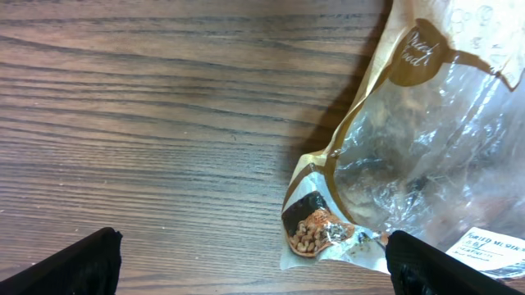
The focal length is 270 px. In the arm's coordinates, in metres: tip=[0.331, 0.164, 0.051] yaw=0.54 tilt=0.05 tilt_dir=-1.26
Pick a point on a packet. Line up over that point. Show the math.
Packet: at (416, 172)
Going straight down, the gripper lands at: (261, 161)
Gap right in the image ≈ 0.061 m
Gap up in the image ≈ 0.018 m (as if seen from straight overhead; perspective puts the point's pixel below the landing spot)
Image right, in the arm's axes = (cos(yaw), sin(yaw)) = (cos(0.54), sin(0.54)) = (0.858, 0.514)
Image up, in the arm's axes = (-sin(yaw), cos(yaw)) = (-0.514, 0.858)
Move = gap right × image right + gap up × image up = 0.061 × (0.858, 0.514) + 0.018 × (-0.514, 0.858) = (0.043, 0.047) m
Goal = tip + move = (0.331, 0.164) + (0.043, 0.047) = (0.374, 0.211) m
Distance to move = √(0.043² + 0.047²) = 0.064 m
Lined up before moving (within 0.02 m)? 0.064 ≥ 0.02, so no
